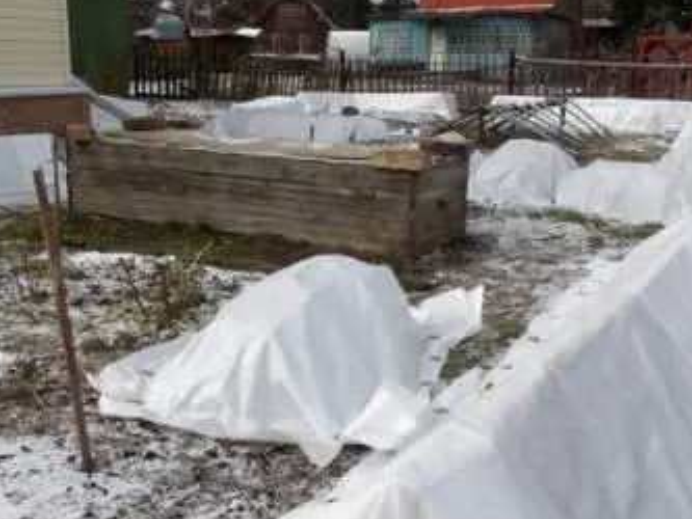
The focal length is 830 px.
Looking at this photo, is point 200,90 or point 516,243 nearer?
point 516,243

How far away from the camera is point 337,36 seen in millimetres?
43607

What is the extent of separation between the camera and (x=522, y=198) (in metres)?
7.40

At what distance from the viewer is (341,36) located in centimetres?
4354

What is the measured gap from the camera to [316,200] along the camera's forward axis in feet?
17.7

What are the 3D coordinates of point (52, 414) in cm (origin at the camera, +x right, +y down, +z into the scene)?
(-110, 58, 312)

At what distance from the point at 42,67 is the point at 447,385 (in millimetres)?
7601

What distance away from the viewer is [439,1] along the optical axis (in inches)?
1249

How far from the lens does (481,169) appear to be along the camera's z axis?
7.89 metres

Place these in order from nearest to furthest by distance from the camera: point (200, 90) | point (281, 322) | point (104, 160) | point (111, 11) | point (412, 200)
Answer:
point (281, 322)
point (412, 200)
point (104, 160)
point (111, 11)
point (200, 90)

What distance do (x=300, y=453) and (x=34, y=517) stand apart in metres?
0.86

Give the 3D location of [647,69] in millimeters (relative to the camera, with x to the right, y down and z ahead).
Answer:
(5669, -3577, 15689)

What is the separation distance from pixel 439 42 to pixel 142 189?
90.6 ft

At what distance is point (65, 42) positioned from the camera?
31.5 ft

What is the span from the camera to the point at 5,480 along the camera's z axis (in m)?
2.62

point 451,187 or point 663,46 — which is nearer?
point 451,187

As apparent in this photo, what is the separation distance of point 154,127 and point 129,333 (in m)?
3.16

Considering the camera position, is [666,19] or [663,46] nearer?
[663,46]

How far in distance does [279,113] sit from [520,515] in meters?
12.8

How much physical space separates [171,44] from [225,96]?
724 cm

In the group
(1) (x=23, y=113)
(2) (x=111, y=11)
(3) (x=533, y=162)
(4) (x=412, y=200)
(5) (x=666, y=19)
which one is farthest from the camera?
(5) (x=666, y=19)

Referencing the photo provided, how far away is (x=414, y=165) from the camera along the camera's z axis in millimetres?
5057

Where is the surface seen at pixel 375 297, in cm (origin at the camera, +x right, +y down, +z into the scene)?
(12, 16, 344)
